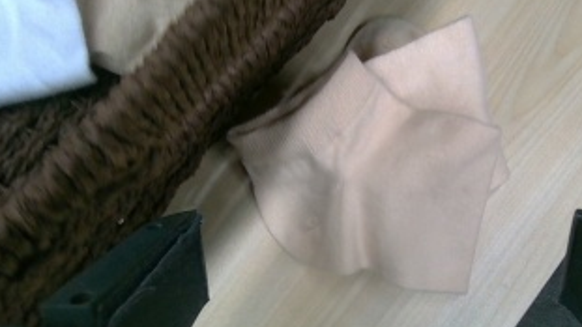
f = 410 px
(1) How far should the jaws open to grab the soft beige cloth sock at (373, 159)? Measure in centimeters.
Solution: Around 11.1 centimeters.
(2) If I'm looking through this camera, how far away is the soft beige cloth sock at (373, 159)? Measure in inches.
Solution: Around 6.6 inches.
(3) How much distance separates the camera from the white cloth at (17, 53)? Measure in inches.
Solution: Around 6.3 inches.
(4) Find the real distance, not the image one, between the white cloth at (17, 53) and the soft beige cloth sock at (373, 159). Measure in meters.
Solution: Around 0.148 meters.
